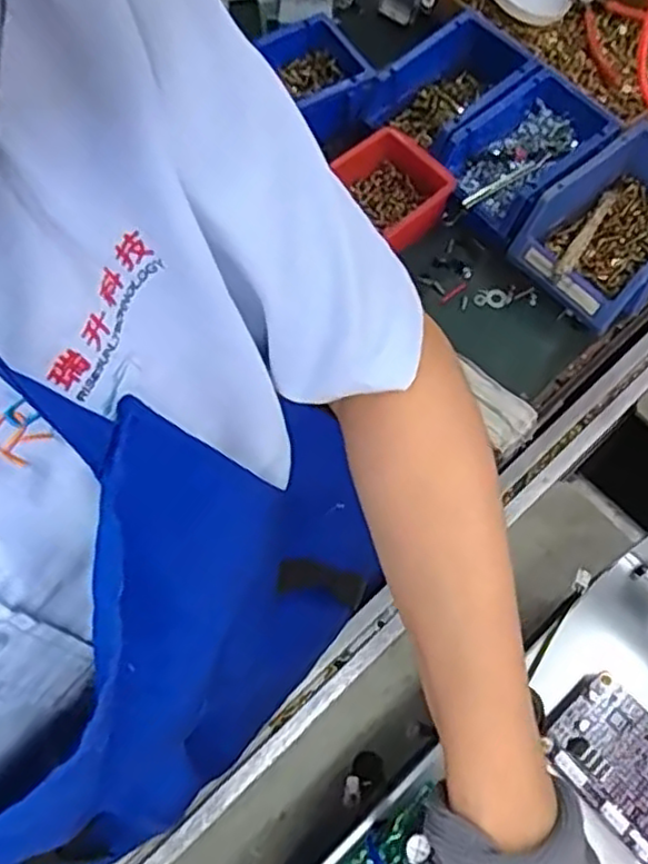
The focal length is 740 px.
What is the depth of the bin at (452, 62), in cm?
76.3
